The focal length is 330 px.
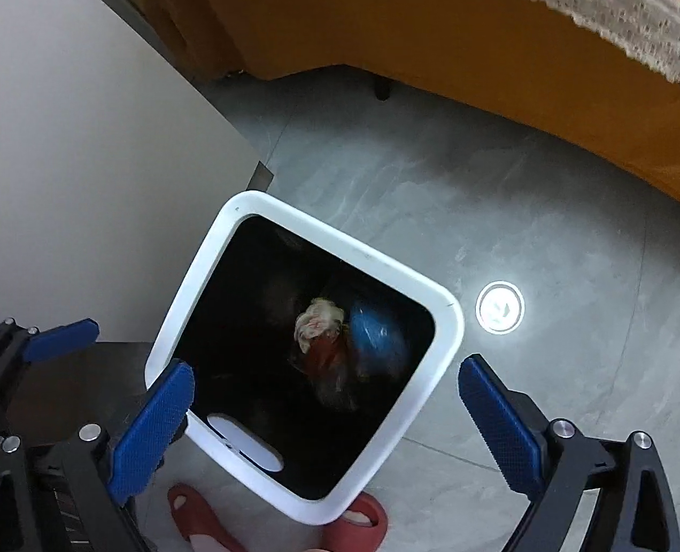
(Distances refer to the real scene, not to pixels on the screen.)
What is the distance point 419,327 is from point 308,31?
0.402 meters

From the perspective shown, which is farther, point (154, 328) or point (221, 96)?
point (221, 96)

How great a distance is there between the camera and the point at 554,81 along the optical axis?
0.855 ft

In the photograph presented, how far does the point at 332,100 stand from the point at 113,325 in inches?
21.72

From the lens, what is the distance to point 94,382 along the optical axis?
61.3 cm

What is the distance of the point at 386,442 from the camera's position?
19.7 cm

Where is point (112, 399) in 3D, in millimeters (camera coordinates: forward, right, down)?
(594, -529, 295)

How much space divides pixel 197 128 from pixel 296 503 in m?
0.409

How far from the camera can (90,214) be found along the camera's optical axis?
25.7 centimetres

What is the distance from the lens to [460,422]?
0.454 metres

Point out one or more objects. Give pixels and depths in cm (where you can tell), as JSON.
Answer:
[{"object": "orange bed", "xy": [487, 28], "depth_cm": 23.9}, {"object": "blue chip bag", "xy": [375, 338]}, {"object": "white-rimmed trash bin", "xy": [445, 349], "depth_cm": 19.8}, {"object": "crumpled white wrapper", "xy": [319, 322]}, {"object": "floor drain", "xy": [499, 307], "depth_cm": 46.7}, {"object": "red-labelled plastic bottle", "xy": [324, 357]}]

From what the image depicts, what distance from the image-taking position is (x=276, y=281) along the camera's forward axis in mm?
353

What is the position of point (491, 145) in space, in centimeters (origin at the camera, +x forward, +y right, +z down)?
(50.2, 26.8, -22.9)

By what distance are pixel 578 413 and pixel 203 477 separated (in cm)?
70.9

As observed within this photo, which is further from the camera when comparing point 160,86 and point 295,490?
point 160,86

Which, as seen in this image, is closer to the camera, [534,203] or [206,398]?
[206,398]

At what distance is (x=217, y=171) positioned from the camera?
41.9 centimetres

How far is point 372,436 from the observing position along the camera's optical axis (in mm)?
212
